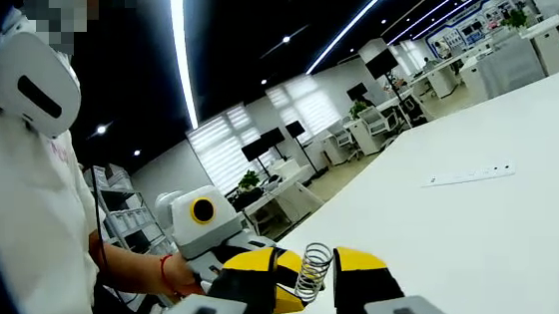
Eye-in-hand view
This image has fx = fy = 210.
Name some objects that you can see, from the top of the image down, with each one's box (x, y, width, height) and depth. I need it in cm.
1. black monitor: [366, 49, 32, 30], 321.3 cm
2. white window blind: [267, 76, 72, 67], 555.8 cm
3. black monitor: [347, 83, 20, 19], 550.1 cm
4. green potted plant: [349, 101, 19, 19], 415.6 cm
5. white window blind: [188, 106, 88, 87], 459.4 cm
6. white office chair: [359, 107, 39, 30], 368.5 cm
7. black monitor: [286, 121, 19, 17], 513.5 cm
8. white office chair: [328, 124, 34, 37], 460.8 cm
9. black monitor: [261, 128, 23, 20], 485.7 cm
10. black monitor: [242, 139, 28, 22], 461.8 cm
11. white desk: [244, 164, 79, 59], 311.7 cm
12. green potted plant: [238, 170, 22, 22], 316.1 cm

